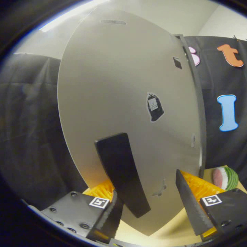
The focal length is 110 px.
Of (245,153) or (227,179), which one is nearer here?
(227,179)

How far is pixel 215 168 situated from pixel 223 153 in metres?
0.16

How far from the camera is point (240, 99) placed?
44.1 centimetres

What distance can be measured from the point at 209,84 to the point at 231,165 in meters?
0.81

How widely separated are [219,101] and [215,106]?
5.5cm

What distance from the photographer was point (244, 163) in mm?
469

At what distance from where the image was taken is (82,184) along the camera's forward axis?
77.6 cm

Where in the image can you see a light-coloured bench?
(169,223)

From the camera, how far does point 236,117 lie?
487mm

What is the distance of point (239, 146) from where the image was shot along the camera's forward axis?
49.8 centimetres

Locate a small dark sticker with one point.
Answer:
(155, 107)

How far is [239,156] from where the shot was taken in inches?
19.54

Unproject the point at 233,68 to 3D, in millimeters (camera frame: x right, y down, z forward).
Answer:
(735, -500, 410)

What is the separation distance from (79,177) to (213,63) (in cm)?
144.5

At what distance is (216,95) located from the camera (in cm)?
55.5

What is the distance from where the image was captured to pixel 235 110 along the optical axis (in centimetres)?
48.5

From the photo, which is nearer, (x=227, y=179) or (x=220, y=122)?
(x=227, y=179)

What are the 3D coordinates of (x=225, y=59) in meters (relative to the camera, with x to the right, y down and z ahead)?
(0.687, -0.586, 0.424)

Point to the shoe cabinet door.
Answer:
(125,103)
